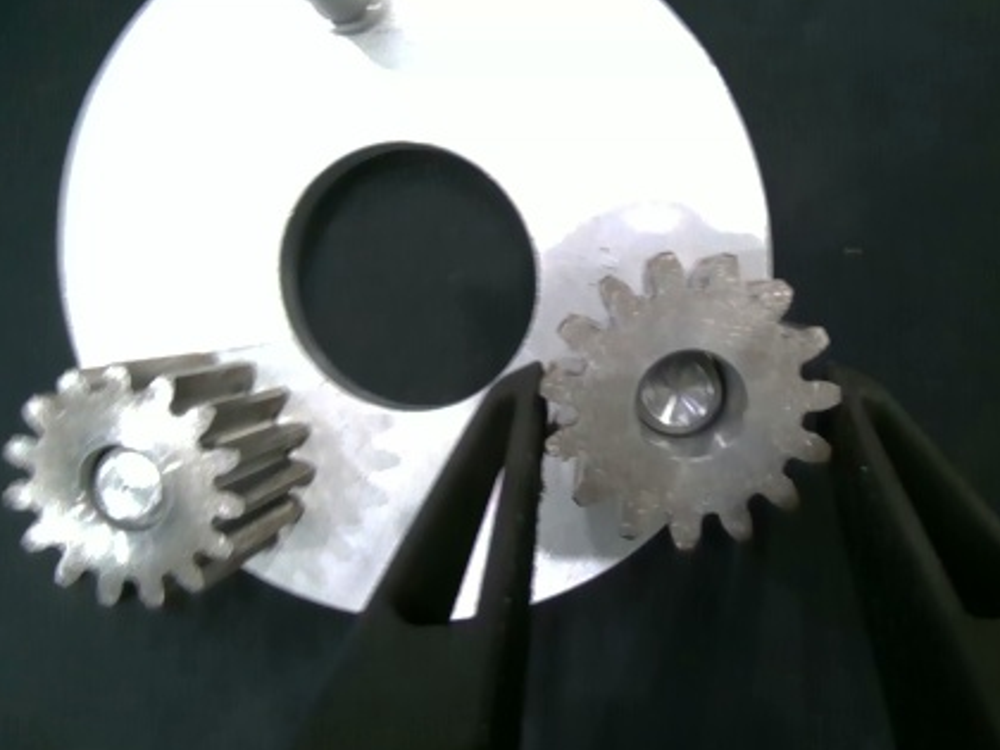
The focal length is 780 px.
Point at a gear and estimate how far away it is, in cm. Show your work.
Pixel: (686, 398)
Opposite edges: (545, 396), (828, 407)
Span in the image = √((828 − 545)² + (407 − 396)²) = 283 px
Physical span ≈ 3.9 cm
Depth = focal length × physical span / span in the image = 780 × 3.9 / 283 = 10.7 cm
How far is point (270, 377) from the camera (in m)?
0.150
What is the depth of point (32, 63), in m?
0.151
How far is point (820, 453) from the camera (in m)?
0.107
